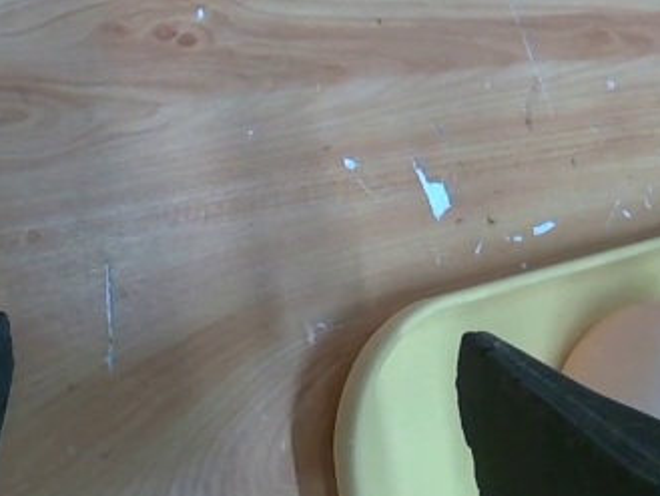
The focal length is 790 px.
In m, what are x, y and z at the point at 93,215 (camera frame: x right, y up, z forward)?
(-0.049, 0.007, 0.157)

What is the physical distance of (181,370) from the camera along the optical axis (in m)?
0.17

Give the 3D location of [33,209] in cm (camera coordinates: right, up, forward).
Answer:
(-5.9, 0.8, 15.0)

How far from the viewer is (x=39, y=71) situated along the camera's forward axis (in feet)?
0.49

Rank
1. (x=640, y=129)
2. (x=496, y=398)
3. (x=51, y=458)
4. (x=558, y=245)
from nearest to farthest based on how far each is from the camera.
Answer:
(x=496, y=398) → (x=51, y=458) → (x=558, y=245) → (x=640, y=129)

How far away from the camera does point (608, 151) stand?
0.25 metres

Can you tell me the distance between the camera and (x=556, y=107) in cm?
23.8

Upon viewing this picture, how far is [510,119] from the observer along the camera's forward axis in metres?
0.23

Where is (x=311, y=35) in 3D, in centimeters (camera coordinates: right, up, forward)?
(-0.5, 5.1, 18.9)

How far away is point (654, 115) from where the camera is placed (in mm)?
265

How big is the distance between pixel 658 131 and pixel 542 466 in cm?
18.5

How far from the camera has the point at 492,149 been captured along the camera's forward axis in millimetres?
223

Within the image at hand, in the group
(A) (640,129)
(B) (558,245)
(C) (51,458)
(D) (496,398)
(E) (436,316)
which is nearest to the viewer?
(D) (496,398)

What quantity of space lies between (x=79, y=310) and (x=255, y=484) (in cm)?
5.8

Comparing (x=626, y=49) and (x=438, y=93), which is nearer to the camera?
(x=438, y=93)

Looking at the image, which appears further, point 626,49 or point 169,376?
point 626,49

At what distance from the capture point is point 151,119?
0.17 m

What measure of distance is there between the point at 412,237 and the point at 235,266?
5.2 cm

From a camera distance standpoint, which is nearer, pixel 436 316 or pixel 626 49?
pixel 436 316

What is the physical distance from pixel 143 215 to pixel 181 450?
5.2cm

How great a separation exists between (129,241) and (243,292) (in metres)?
0.03

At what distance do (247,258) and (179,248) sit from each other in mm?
17

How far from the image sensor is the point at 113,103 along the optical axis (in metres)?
0.16
